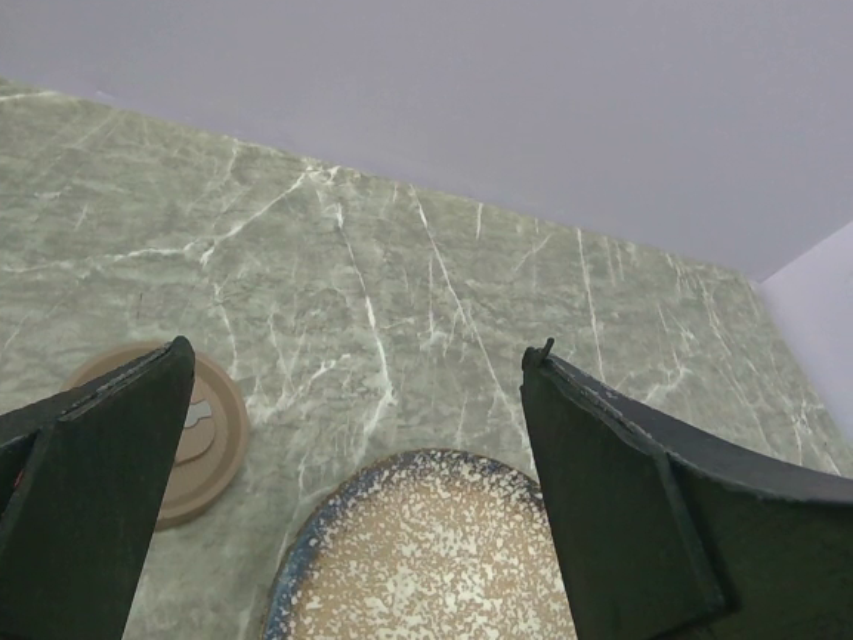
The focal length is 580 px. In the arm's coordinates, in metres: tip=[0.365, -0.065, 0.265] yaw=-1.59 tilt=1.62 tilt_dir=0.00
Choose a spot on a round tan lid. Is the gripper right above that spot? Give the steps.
Round tan lid: pixel (213, 441)
Going straight down, the gripper lands at: (180, 596)
Offset right in the picture ≈ -0.002 m
Offset up in the picture ≈ 0.087 m
Picture right, in the arm's axes = (cos(yaw), sin(yaw)) = (cos(-1.59), sin(-1.59)) = (-0.019, -1.000)
Picture up, in the arm's axes = (-sin(yaw), cos(yaw)) = (1.000, -0.019)
Move = offset right · picture right + offset up · picture up = -0.002 · (-0.019, -1.000) + 0.087 · (1.000, -0.019) = (0.087, 0.000) m
Target = tip + move = (0.365, -0.065) + (0.087, 0.000) = (0.452, -0.065) m
Length of the move = √(0.087² + 0.000²) = 0.087 m
Lined up (within 0.02 m)? 0.087 ≥ 0.02, so no
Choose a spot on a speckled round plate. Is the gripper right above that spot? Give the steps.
Speckled round plate: pixel (433, 544)
Going straight down, the gripper lands at: (180, 596)
Offset right in the picture ≈ 0.156 m
Offset up in the picture ≈ 0.049 m
Picture right, in the arm's axes = (cos(yaw), sin(yaw)) = (cos(-1.59), sin(-1.59)) = (-0.019, -1.000)
Picture up, in the arm's axes = (-sin(yaw), cos(yaw)) = (1.000, -0.019)
Move = offset right · picture right + offset up · picture up = 0.156 · (-0.019, -1.000) + 0.049 · (1.000, -0.019) = (0.046, -0.157) m
Target = tip + move = (0.365, -0.065) + (0.046, -0.157) = (0.411, -0.222) m
Length of the move = √(0.046² + (-0.157)²) = 0.164 m
Lined up (within 0.02 m)? 0.164 ≥ 0.02, so no
